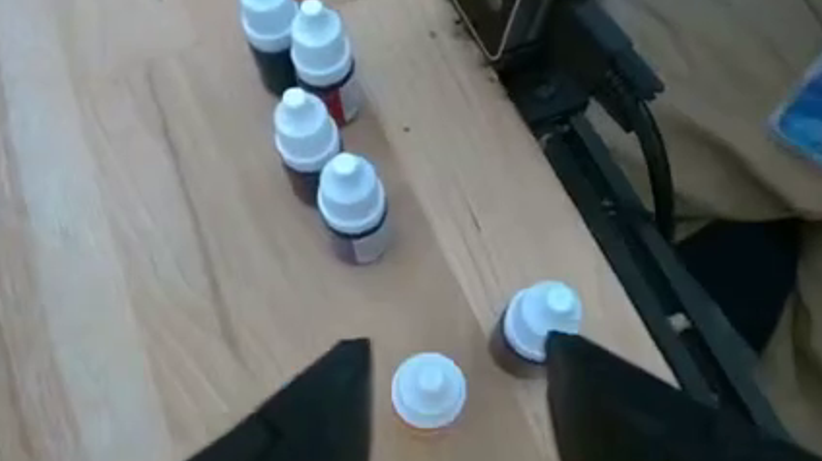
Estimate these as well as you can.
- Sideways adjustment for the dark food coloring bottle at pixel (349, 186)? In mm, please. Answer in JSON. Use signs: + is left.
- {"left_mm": 22}
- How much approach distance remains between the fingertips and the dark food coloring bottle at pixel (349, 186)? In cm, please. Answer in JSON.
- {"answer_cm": 5.3}
